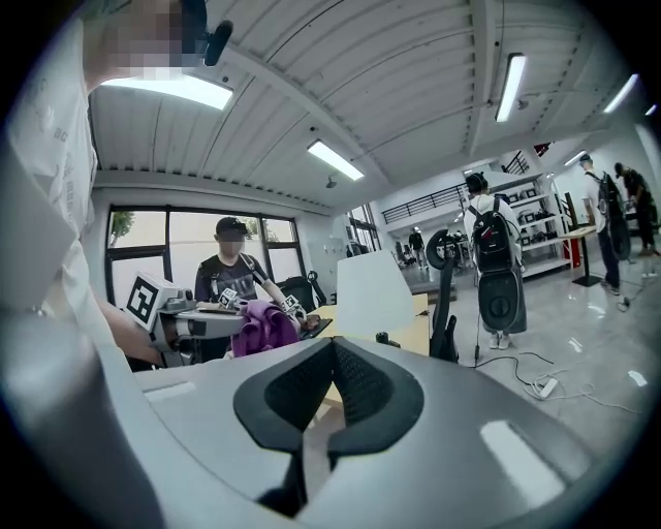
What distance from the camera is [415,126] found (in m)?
1.779

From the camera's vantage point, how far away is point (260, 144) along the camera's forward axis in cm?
166.5

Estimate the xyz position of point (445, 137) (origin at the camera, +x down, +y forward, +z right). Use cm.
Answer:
(-224.3, 201.7, 206.4)

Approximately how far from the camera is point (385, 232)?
539.6 cm

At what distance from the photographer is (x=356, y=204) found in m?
4.075

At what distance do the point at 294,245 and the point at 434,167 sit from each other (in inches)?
146.20

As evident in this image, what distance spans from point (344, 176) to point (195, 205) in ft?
9.181

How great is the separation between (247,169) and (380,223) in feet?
14.797

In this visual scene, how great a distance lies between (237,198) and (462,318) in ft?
13.305

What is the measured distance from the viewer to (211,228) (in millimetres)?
2256

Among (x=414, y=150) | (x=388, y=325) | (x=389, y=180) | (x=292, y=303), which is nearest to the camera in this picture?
(x=388, y=325)

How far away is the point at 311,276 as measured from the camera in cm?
273.5

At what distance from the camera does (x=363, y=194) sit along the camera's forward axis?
3893 millimetres

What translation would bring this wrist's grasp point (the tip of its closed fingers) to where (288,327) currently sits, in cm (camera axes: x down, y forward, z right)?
(3.2, 8.2, -4.9)

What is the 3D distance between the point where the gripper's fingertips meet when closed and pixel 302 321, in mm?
887

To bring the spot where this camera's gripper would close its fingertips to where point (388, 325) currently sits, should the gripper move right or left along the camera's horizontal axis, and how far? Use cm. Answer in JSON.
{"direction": "right", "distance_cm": 12.0}

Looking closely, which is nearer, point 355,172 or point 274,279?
point 355,172

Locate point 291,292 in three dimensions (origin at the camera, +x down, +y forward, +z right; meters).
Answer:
(0.508, 2.409, -0.643)

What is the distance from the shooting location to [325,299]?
2.686 metres

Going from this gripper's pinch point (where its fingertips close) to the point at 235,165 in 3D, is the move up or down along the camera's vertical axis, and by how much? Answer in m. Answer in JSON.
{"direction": "up", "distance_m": 1.465}

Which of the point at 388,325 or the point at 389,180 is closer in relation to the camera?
the point at 388,325

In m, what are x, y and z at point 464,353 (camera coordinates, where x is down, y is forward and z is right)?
(0.913, 1.122, 1.295)

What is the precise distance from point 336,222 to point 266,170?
2759 millimetres

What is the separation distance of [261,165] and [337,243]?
227.9 cm

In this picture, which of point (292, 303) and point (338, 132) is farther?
point (338, 132)

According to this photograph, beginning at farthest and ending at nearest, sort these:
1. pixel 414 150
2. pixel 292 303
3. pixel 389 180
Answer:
pixel 389 180 > pixel 414 150 > pixel 292 303

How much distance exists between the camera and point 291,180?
106.18 inches
